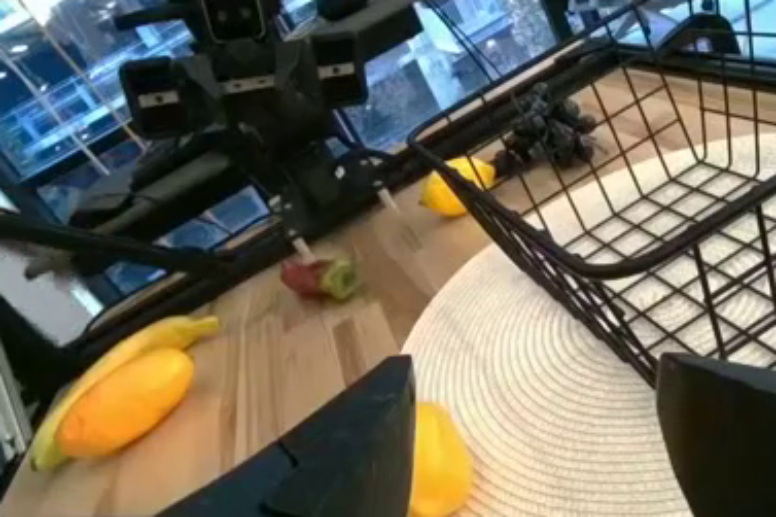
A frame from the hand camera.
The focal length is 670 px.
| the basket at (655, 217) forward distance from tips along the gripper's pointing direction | 359 millimeters |
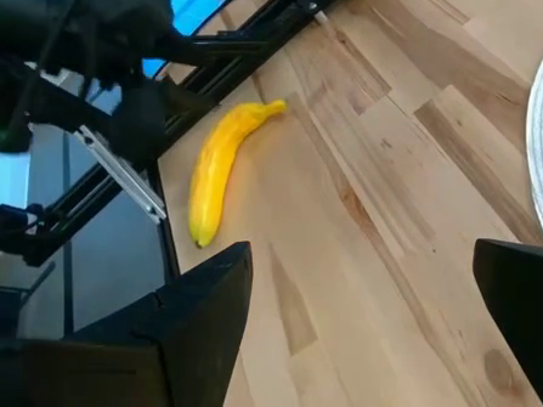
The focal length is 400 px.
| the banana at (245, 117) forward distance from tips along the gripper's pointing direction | 369 millimeters |
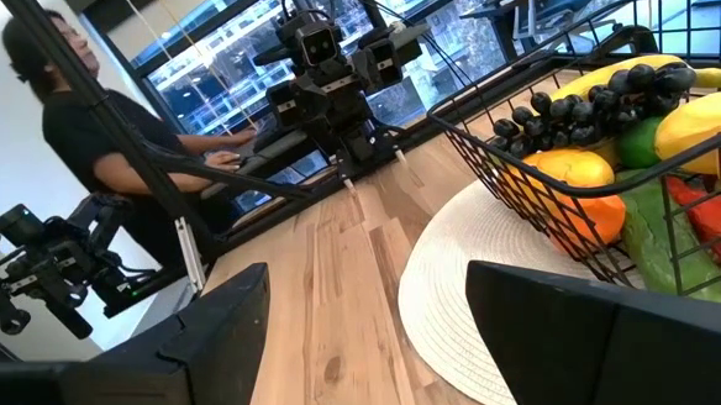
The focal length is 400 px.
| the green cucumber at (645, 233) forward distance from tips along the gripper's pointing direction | 139 millimeters |
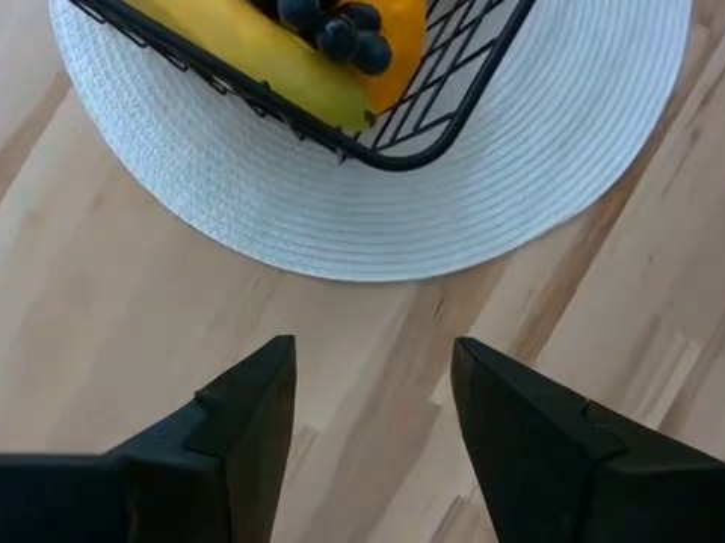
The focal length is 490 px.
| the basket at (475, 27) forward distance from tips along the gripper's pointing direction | 211 millimeters |
